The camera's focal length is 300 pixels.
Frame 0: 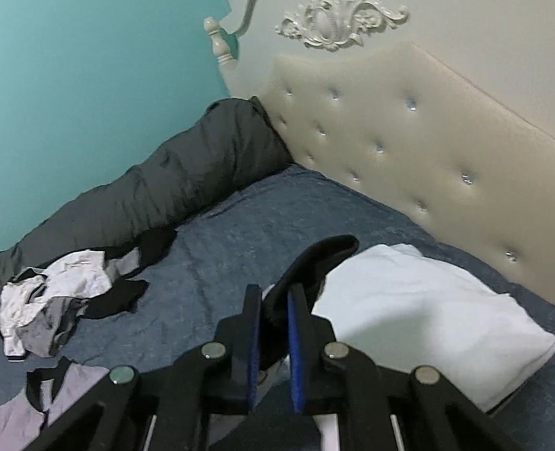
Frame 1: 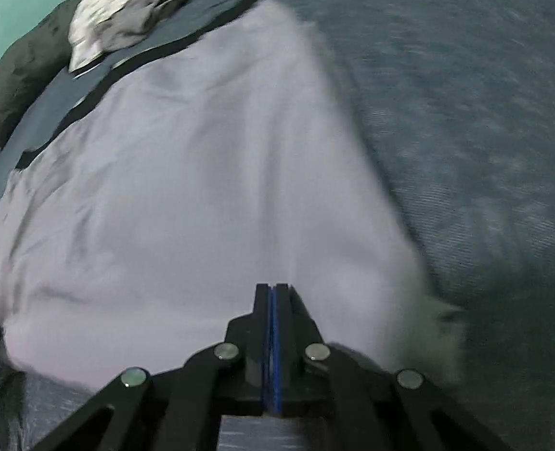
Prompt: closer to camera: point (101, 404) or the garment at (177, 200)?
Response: Point (101, 404)

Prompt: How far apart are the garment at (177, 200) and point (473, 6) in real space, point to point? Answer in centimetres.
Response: Roughly 30.6 centimeters

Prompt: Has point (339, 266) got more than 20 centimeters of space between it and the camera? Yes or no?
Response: No

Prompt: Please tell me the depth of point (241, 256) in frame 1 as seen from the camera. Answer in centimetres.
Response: Roughly 13.2 centimeters

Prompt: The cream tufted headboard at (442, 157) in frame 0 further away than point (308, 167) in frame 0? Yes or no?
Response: No

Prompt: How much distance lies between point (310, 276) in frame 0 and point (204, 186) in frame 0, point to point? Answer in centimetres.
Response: Roughly 73.3 centimeters

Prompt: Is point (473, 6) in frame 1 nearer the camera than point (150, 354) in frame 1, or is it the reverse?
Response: Point (150, 354) in frame 1

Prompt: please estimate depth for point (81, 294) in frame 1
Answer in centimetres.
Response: Roughly 14.8 centimeters

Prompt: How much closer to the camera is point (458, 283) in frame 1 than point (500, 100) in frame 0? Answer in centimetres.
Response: 13.5 centimeters

